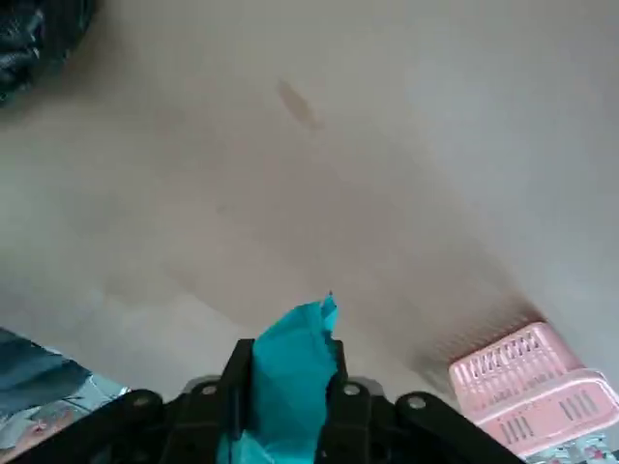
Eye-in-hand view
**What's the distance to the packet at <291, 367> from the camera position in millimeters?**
128 millimeters

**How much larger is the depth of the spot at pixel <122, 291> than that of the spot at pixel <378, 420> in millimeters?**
579 millimeters

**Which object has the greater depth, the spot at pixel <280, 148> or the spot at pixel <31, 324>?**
the spot at pixel <31, 324>

